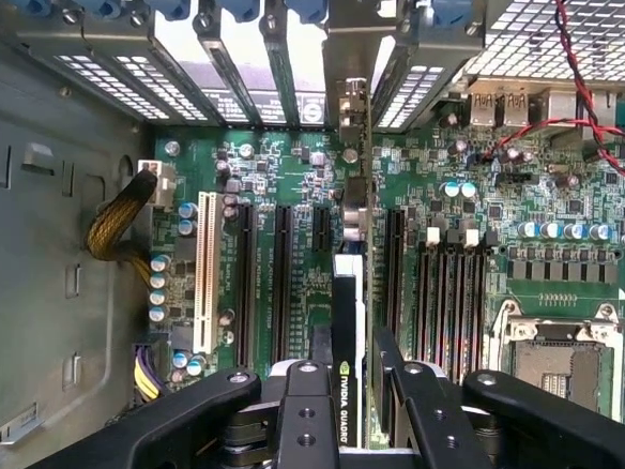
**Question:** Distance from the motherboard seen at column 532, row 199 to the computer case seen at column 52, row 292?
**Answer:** Approximately 241 millimeters

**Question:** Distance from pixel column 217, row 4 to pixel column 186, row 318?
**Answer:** Approximately 167 millimeters

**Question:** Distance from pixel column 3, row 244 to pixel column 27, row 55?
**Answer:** Approximately 65 millimeters

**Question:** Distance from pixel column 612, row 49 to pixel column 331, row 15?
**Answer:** Approximately 123 millimeters

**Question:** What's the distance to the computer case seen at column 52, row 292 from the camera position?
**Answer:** Approximately 165 millimeters

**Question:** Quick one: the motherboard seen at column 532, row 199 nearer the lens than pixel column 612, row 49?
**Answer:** No

